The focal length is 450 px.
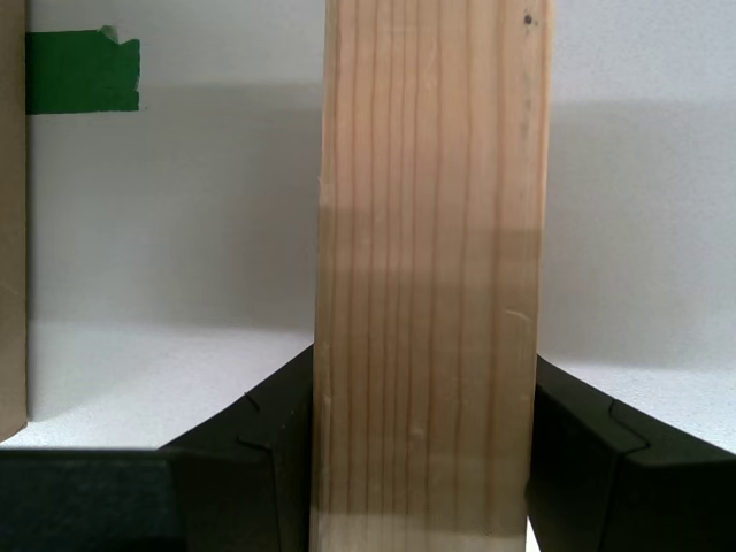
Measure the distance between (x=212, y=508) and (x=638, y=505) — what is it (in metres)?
0.05

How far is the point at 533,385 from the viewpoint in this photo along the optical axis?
0.235 ft

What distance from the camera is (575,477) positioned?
69mm

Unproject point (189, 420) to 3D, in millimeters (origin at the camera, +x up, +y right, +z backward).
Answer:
(-48, -62, -149)

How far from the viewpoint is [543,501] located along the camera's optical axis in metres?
0.08

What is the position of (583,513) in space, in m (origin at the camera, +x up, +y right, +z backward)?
(-0.036, 0.031, -0.067)

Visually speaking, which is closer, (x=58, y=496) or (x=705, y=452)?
(x=58, y=496)

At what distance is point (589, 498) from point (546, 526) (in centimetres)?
1.6

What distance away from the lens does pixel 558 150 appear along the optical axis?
13.6 cm

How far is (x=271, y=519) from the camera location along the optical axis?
6.1 centimetres

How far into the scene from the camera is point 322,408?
0.07 meters

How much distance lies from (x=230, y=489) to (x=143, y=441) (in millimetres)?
125

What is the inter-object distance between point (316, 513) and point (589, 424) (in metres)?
0.05

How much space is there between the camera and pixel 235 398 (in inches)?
5.84

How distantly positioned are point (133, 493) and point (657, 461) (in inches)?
2.28

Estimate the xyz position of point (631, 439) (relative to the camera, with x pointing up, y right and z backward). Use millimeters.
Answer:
(-23, 35, -62)

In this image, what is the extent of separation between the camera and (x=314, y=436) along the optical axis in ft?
0.26

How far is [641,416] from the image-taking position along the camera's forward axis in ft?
0.23
